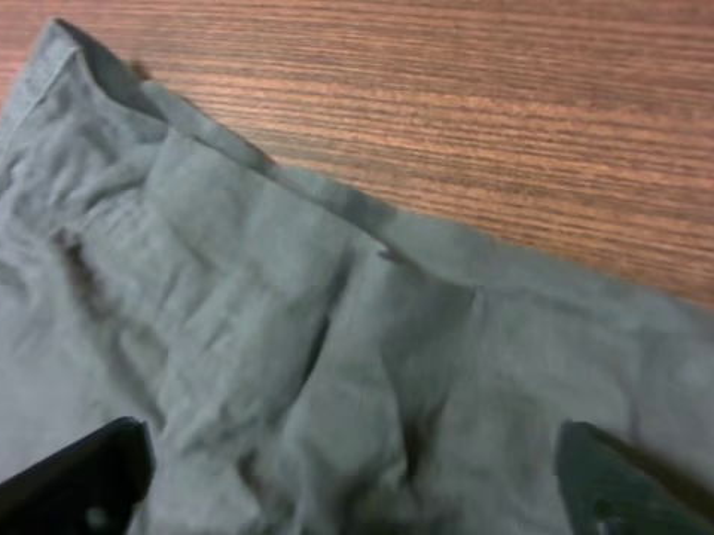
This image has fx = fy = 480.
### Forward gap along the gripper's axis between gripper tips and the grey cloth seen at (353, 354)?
3.9cm

